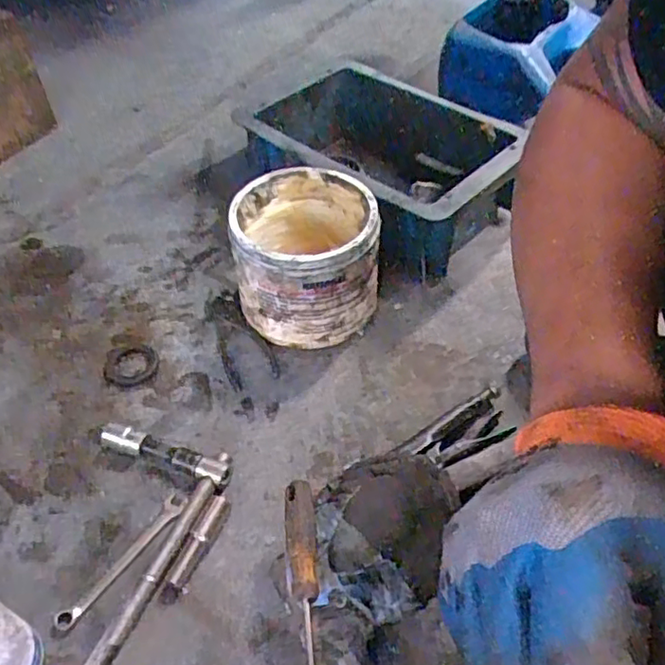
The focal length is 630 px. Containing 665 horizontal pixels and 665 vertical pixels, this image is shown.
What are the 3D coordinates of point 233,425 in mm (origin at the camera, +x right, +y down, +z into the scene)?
(-98, 93, 628)

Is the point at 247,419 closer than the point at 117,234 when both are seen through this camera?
Yes

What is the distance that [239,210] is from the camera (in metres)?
0.650

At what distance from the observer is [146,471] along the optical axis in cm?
58.9

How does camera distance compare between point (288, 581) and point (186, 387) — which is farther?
point (186, 387)

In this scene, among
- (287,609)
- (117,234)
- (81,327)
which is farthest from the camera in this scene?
(117,234)

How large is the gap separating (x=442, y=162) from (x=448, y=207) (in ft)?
0.639

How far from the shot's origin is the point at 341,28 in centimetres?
129.1

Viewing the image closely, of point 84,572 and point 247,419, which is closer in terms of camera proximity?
point 84,572

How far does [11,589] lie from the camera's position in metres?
0.529

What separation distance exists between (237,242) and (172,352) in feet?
0.520

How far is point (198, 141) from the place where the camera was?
0.931 metres

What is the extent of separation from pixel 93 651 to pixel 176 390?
9.93 inches

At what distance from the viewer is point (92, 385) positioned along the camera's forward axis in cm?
66.4

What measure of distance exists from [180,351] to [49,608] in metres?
0.279

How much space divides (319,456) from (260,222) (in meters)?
0.279

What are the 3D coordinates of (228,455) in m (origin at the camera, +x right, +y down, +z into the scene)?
(-0.097, 0.114, 0.590)

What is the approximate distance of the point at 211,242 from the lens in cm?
82.3

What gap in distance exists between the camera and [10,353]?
27.51 inches

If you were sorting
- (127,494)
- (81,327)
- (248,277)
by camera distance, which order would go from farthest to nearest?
(81,327) → (248,277) → (127,494)

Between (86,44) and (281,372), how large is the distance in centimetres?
63.4

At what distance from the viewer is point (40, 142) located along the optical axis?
1.089 metres

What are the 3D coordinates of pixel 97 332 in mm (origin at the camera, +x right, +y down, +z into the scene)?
(-270, 1, 725)
